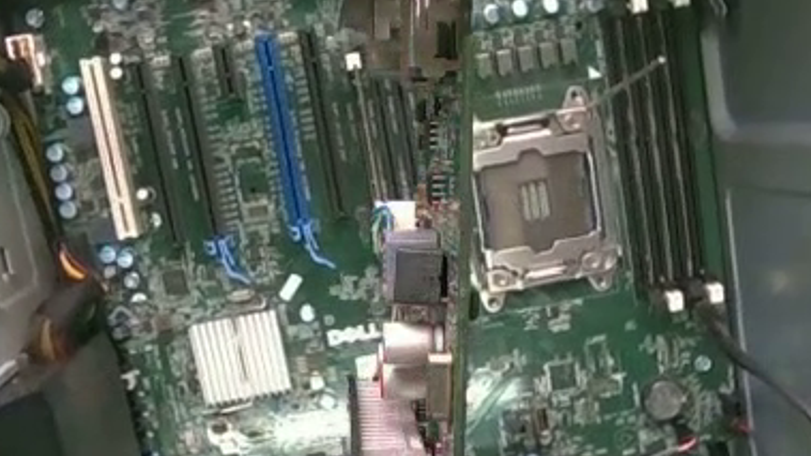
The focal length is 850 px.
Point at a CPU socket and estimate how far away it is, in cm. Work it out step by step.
Location: (542, 180)
Endpoints: (526, 115), (553, 282)
Size in the image = √((553 - 526)² + (282 - 115)²) = 169 px
Real size ≈ 8.3 cm
Distance = focal length · real size / size in the image = 850 · 8.3 / 169 = 41.7 cm
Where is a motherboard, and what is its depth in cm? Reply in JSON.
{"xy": [238, 170], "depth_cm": 41.0}
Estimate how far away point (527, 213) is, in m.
0.415
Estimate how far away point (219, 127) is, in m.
0.407
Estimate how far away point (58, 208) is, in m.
0.408
